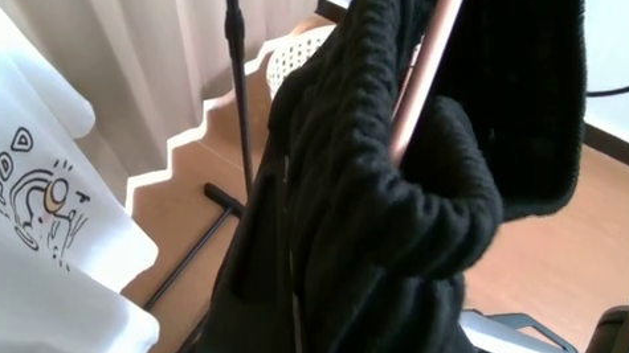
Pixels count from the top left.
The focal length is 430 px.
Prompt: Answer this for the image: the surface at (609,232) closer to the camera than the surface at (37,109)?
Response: no

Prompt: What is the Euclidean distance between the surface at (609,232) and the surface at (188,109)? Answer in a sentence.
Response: The distance is about 1.45 meters.

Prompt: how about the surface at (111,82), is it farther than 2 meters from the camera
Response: no

